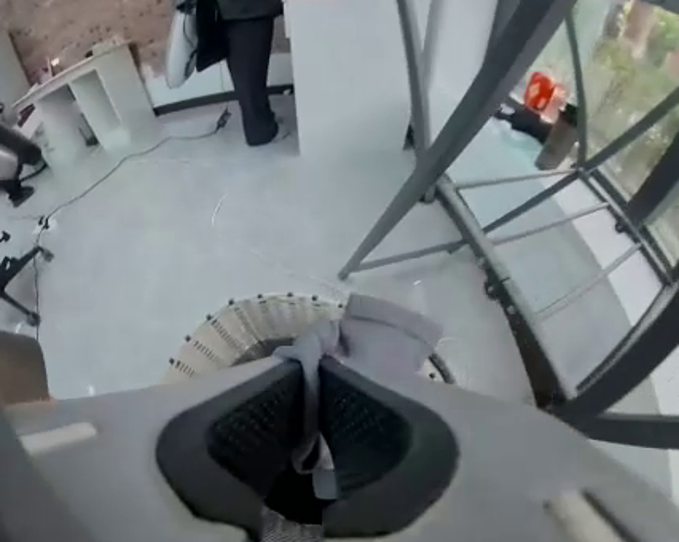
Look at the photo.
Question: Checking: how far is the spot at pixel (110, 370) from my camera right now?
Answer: 56.9 cm

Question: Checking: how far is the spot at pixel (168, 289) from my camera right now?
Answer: 73.9 cm

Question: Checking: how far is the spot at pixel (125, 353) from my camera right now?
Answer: 60.7 cm

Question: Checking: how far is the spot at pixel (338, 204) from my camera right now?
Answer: 98.7 cm

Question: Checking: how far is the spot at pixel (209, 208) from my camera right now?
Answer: 94.6 cm

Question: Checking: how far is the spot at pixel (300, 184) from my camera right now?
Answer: 104.5 cm

